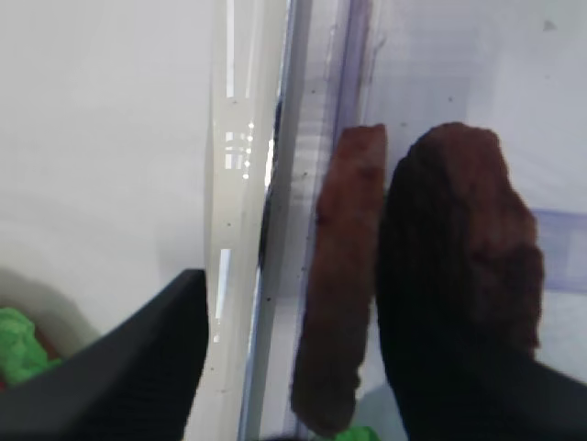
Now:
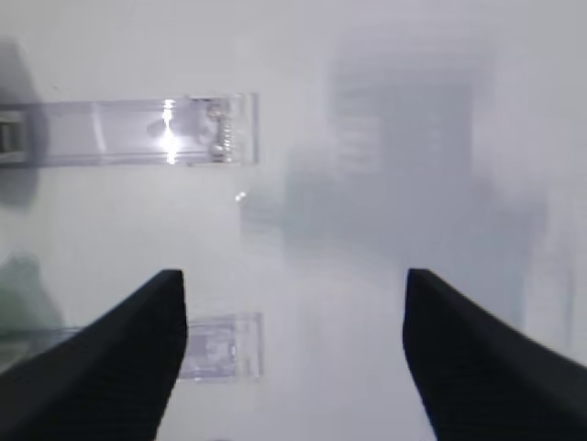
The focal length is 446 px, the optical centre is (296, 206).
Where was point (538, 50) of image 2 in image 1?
out of view
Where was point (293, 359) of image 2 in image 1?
out of view
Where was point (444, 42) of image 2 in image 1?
out of view
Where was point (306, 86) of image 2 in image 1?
out of view
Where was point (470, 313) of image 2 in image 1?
on the gripper
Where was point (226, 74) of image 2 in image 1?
out of view
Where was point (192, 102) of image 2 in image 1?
out of view
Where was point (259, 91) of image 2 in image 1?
out of view
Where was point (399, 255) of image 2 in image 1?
out of view
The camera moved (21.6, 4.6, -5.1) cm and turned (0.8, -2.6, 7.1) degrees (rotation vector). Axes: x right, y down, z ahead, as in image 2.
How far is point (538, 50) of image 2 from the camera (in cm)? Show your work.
Match in image 1: out of view, so can't triangulate
Estimated depth ≈ 23.3 cm
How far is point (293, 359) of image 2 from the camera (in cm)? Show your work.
Match in image 1: out of view, so can't triangulate
Estimated depth ≈ 26.0 cm
